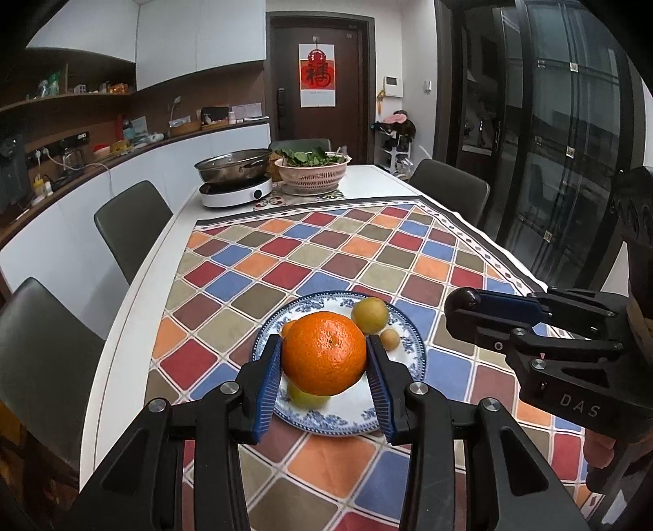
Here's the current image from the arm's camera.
How far is the spot at pixel (123, 228) from me, looking through this camera?
Answer:
59.9 centimetres
Work out how far the spot at pixel (310, 343) is from the camera's viewpoint.
Answer:
9.7 centimetres
is the spot at pixel (338, 168) more distant from the lens than the spot at pixel (234, 85)
Answer:
No
From the viewpoint of this shot, is the spot at pixel (454, 299) under 6 centimetres away?
Answer:
No
How far is it from the spot at pixel (234, 85) over to the spot at pixel (310, 343)?
Answer:
221.7 centimetres
From the spot at pixel (140, 291), how far is the spot at pixel (123, 228)?
Answer:
36.9 centimetres
which one closer to camera, the spot at pixel (301, 358) or the spot at pixel (140, 291)?
Answer:
The spot at pixel (301, 358)
